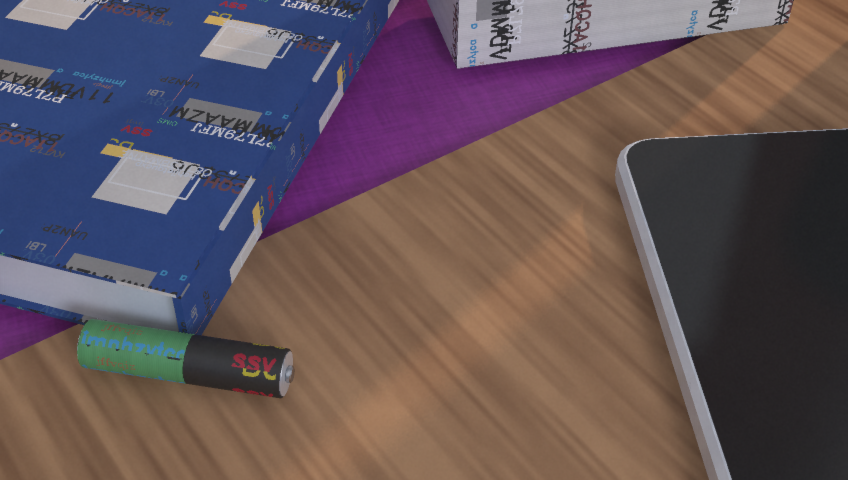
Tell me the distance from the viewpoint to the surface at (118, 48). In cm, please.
30.4cm
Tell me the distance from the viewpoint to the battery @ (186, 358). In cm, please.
24.0cm
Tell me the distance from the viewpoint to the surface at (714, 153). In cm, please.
29.1cm
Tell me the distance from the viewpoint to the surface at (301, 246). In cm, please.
27.8cm
